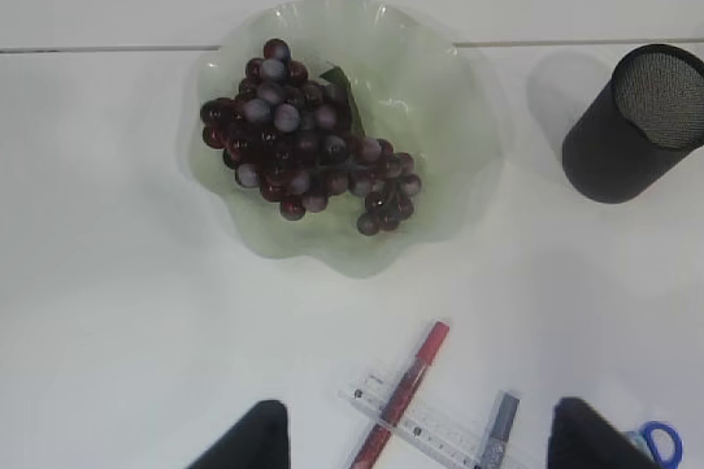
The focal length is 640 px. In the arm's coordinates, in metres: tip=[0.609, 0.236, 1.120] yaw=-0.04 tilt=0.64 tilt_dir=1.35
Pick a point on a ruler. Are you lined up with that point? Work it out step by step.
Ruler: at (440, 439)
Where the gripper would land if it went straight down: (344, 443)
Offset right in the image ≈ 0.070 m
Offset up in the image ≈ 0.004 m
Image right, in the arm's axes = (cos(yaw), sin(yaw)) = (cos(-0.04), sin(-0.04)) = (0.999, -0.040)
Image up, in the arm's axes = (-sin(yaw), cos(yaw)) = (0.040, 0.999)
Move = offset right × image right + offset up × image up = 0.070 × (0.999, -0.040) + 0.004 × (0.040, 0.999) = (0.070, 0.001) m
Goal = tip + move = (0.609, 0.236) + (0.070, 0.001) = (0.679, 0.237) m
Length of the move = √(0.070² + 0.001²) = 0.070 m
Lined up (within 0.02 m)? 0.070 ≥ 0.02, so no
